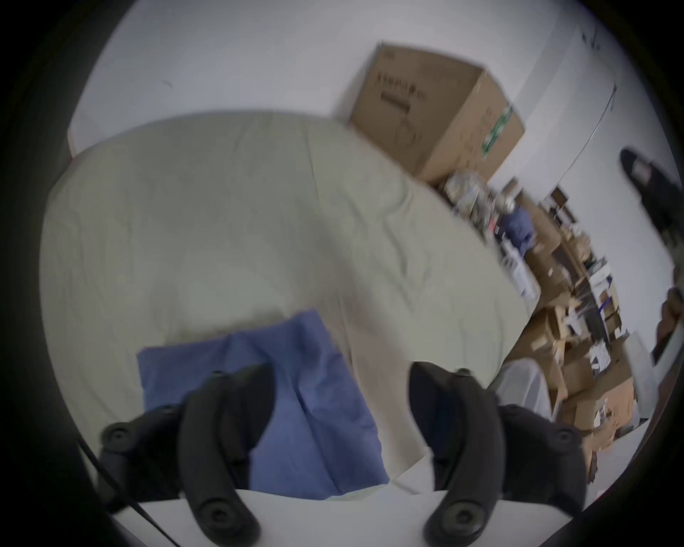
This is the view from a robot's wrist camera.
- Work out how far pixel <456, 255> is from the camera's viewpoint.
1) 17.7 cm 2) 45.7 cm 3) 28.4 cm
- 2
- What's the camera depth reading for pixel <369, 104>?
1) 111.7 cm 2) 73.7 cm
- 2
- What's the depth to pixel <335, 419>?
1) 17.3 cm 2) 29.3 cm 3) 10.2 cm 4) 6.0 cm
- 1
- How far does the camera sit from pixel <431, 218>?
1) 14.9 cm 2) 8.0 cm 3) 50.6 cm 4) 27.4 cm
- 3
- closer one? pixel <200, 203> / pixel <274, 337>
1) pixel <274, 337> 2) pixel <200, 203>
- 1
